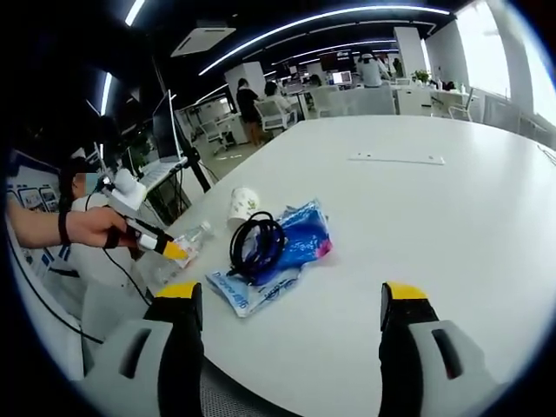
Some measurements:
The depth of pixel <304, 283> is 24.8 cm.
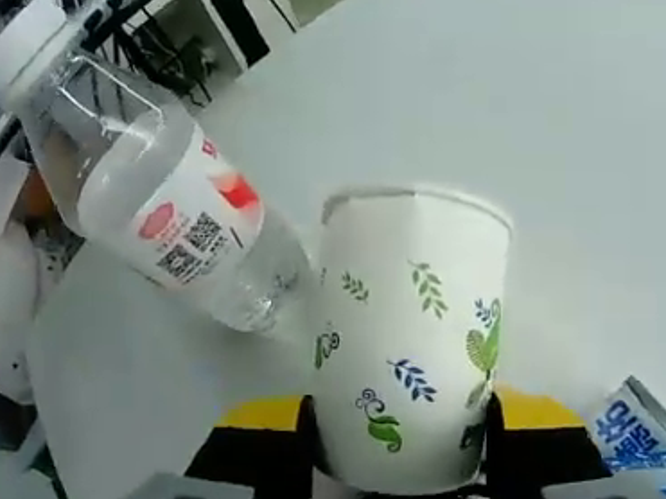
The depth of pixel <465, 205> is 9.0 cm.
